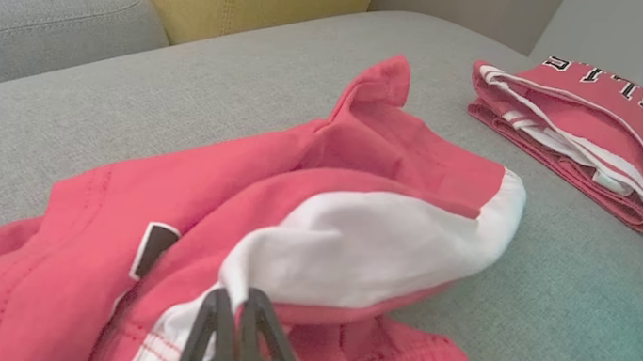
How far away does pixel [178, 123] sit from the point where this was shot?
~28.4 cm
How far does the camera sit from the garment located at [8, 317]?
~8.6 cm
So how far is pixel [264, 145] from pixel [178, 123]?
~14.3 cm
depth of pixel [328, 228]
~12.0 cm
Judging by depth only, is pixel [264, 145] nearer to the viewer than pixel [252, 312]? (Y/N)
N
how far between the garment located at [8, 317] and pixel [497, 181]
~26.1 cm
What is the distance between the camera and pixel [587, 321]?
~26.2 cm
Pixel [328, 228] from pixel [587, 321], distance?
~20.9 cm
